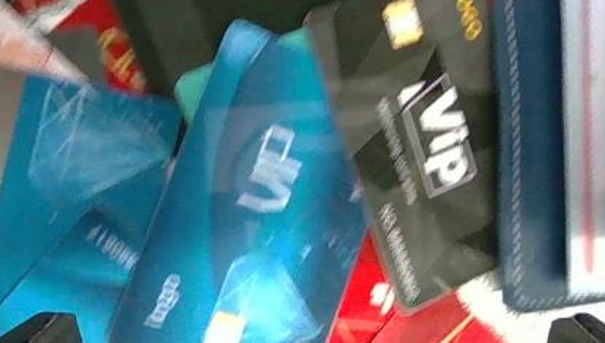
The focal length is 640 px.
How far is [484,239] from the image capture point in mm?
183

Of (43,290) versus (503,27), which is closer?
(43,290)

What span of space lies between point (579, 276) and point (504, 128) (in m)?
0.045

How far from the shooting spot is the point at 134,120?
0.504ft

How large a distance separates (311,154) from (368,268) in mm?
36

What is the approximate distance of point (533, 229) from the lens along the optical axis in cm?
17.7

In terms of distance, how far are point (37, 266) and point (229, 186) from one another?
0.159ft

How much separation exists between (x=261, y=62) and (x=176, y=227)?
4.6 cm

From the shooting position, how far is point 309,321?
17.0 cm

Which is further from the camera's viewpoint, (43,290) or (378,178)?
(378,178)

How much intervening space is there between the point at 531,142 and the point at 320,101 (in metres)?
0.061

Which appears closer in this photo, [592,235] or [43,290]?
[43,290]

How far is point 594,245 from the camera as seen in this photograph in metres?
0.174

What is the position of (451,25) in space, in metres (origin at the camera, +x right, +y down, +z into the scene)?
(0.042, -0.041, 0.174)

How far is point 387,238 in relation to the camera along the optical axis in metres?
0.174

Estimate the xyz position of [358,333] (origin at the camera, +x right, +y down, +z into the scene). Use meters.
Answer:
(0.015, 0.043, 0.176)

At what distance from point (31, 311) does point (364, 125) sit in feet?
0.306

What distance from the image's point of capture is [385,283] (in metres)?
0.177

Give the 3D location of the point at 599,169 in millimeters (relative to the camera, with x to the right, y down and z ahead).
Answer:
(82, -1, 174)

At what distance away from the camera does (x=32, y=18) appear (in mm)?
147

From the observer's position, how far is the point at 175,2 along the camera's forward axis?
15.5 centimetres
